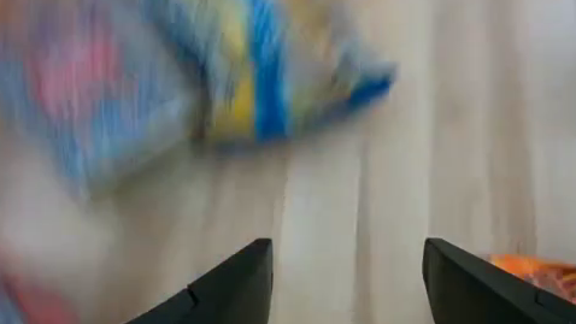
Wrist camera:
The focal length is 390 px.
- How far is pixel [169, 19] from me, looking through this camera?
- 21.6 centimetres
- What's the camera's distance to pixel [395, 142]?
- 24.6 centimetres
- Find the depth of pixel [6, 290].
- 15.6 centimetres
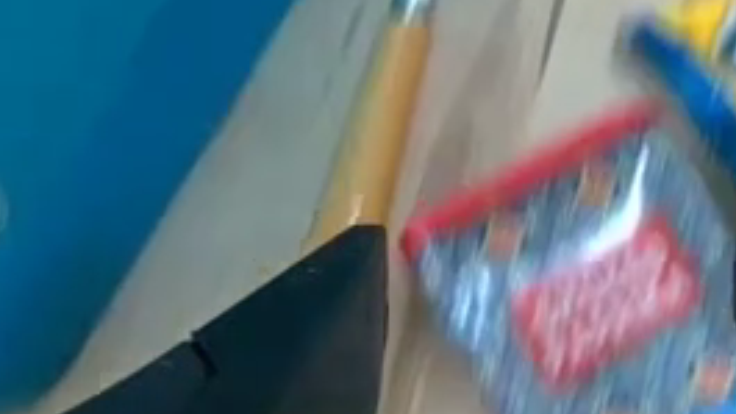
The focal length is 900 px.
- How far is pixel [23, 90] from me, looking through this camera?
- 26.3 centimetres
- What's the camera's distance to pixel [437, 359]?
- 22.7 centimetres
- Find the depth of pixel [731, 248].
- 18.2 centimetres
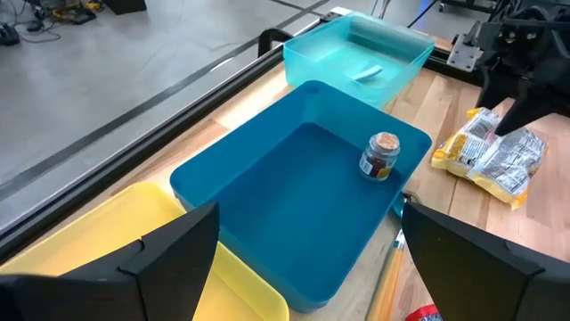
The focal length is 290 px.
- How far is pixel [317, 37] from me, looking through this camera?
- 56.3 centimetres
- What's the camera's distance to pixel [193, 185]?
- 31.4 centimetres
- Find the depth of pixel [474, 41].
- 65.6 centimetres
